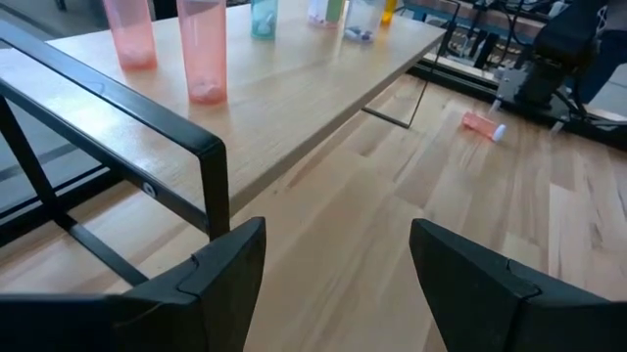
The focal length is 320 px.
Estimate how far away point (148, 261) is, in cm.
26.0
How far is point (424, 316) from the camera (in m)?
0.26
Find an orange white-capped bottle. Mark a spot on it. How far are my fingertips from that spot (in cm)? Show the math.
Where the fingertips would meet: at (344, 234), depth ≈ 11.0 cm
Orange white-capped bottle: at (493, 130), depth ≈ 49.7 cm
Ahead = object depth - fingertip depth = 49.7 - 11.0 = 38.7 cm
Right of the fingertips ≈ 27.0 cm
Down from the fingertips ≈ -9.5 cm
Total distance = √(ahead² + right² + down²) = √(38.7² + 27.0² + (-9.5)²) = 48.1 cm
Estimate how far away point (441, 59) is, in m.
0.74
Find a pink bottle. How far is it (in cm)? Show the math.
Location: (199, 69)
Edge pixels: (183, 52), (226, 51)
Size in the image = √((226 - 183)² + (52 - 51)²) = 43 px
Physical size ≈ 2.3 cm
Depth = focal length × physical size / size in the image = 320 × 2.3 / 43 = 17.1 cm
